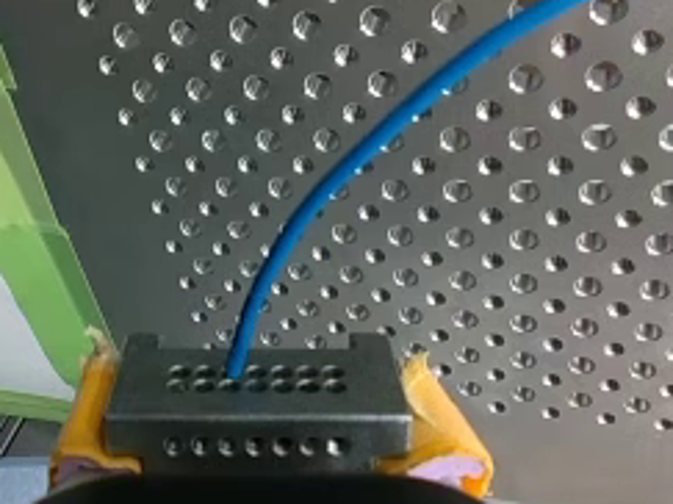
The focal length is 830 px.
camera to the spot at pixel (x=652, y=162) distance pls The depth is 10.1 inches.
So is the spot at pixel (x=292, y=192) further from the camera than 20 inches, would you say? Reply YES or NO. NO
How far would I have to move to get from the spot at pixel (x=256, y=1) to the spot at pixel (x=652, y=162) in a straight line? The distance is about 4.9 inches.
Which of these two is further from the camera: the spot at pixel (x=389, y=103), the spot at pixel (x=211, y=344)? It's the spot at pixel (x=211, y=344).
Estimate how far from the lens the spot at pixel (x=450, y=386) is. Approximately 13.6 inches.
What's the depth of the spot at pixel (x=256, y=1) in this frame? It's about 9.7 inches away.
